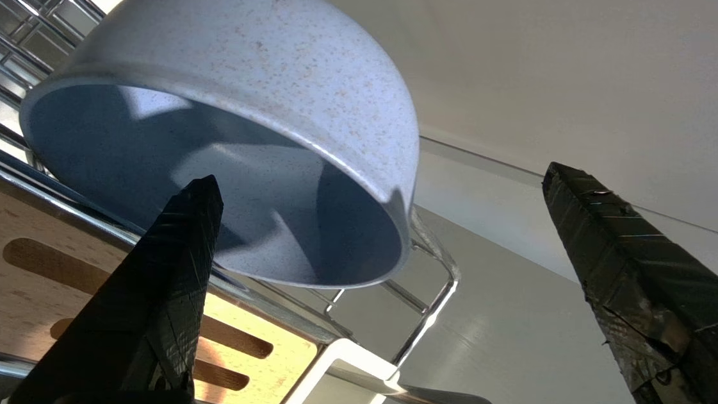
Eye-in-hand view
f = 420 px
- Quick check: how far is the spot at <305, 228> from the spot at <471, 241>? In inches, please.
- 6.5in.
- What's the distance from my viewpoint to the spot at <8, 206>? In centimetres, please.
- 10.6cm.
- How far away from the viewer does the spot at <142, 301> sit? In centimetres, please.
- 7.5cm.
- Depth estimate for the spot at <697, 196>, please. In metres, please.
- 0.205m.
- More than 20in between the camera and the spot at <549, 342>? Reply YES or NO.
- NO.
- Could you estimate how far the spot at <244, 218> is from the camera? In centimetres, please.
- 17.2cm.
